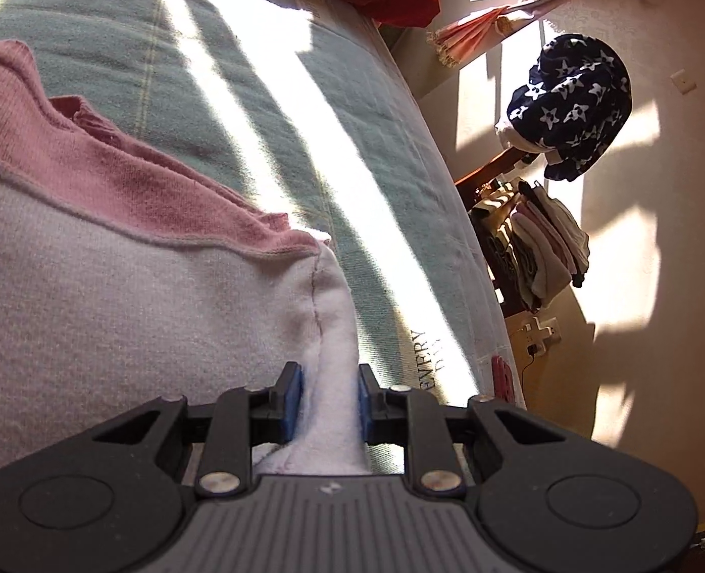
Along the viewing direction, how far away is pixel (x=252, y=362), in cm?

15.1cm

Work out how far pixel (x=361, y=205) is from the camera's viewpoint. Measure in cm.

34.8cm

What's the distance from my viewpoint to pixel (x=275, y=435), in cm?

9.9cm

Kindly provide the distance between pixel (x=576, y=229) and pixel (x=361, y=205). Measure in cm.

96.3cm

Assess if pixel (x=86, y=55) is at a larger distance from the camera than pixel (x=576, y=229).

nope

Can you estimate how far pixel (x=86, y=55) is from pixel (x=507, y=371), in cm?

57.4cm

